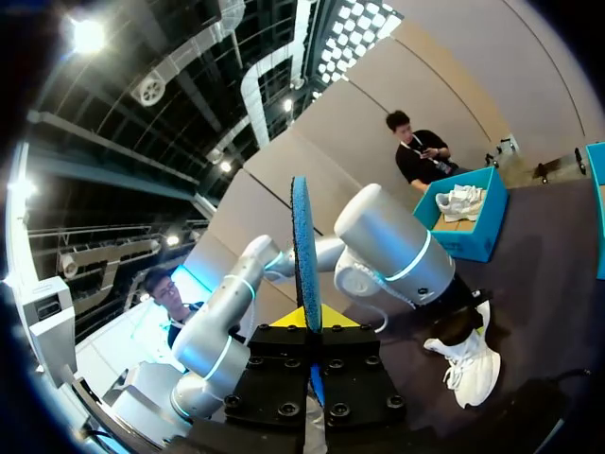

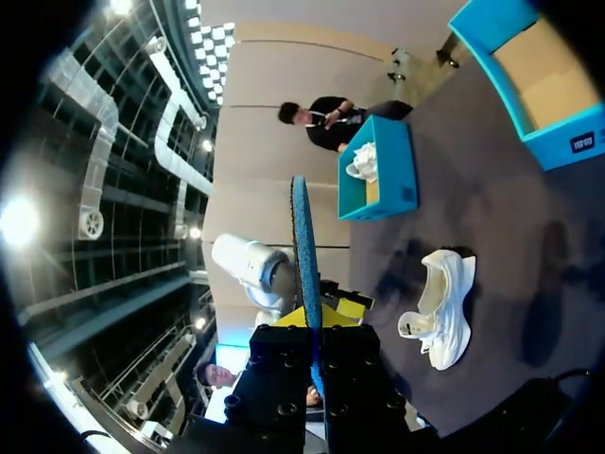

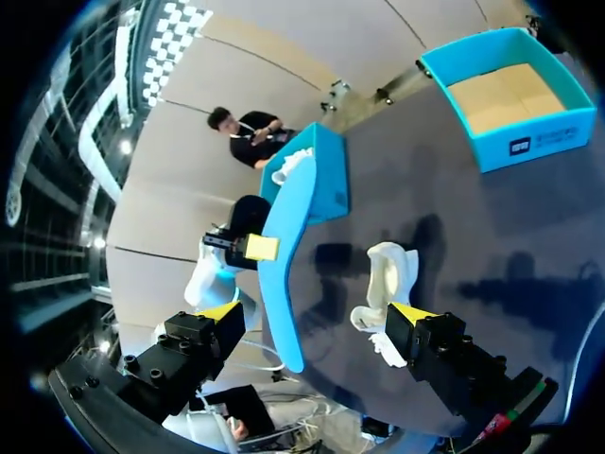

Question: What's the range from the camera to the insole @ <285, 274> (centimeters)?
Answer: 18

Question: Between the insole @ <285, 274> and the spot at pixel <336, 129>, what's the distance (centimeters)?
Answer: 215

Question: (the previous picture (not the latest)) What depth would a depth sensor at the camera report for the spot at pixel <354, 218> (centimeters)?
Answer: 80

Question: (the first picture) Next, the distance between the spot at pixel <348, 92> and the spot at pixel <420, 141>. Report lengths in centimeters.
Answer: 88

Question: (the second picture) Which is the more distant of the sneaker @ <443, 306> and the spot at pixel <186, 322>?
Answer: spot at pixel <186, 322>

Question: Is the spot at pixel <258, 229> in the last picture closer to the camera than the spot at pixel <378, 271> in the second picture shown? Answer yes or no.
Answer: Yes

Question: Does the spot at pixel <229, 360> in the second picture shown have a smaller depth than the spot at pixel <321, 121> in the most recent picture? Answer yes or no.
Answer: Yes

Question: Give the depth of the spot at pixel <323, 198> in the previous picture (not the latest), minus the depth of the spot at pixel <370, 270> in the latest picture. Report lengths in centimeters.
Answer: 149

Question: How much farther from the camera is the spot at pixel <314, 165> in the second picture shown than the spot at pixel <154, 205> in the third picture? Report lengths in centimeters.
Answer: 69

